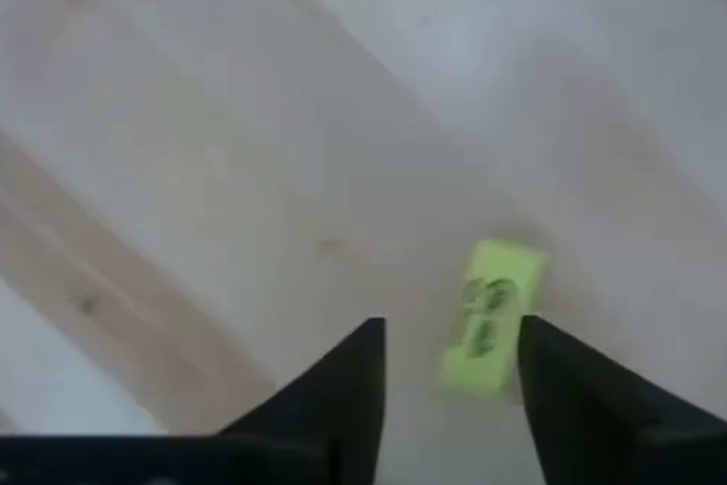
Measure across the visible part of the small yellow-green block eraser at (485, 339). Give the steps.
Physical size ≈ 5.3 cm
Opposite edges: (470, 393), (513, 242)
Size in the image = √((513 − 470)² + (393 − 242)²) = 157 px
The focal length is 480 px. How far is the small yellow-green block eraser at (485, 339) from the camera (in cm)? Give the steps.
Distance = focal length × physical size / size in the image = 480 × 5.3 / 157 = 16.2 cm
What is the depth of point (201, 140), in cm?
14.9
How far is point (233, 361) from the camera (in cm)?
16.1
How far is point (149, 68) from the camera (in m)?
0.145
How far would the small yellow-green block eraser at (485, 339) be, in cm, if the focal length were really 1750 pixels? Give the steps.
Distance = focal length × physical size / size in the image = 1750 × 5.3 / 157 = 59.1 cm
